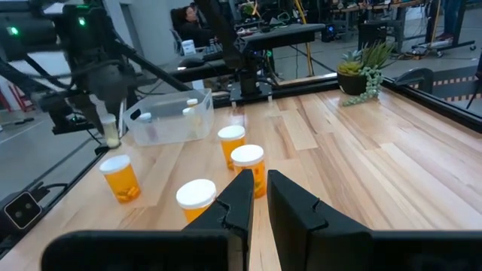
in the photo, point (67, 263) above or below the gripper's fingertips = below
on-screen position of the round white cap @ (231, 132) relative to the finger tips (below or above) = above
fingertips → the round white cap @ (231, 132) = 11.8 inches
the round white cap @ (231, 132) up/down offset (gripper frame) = 3.2 inches down
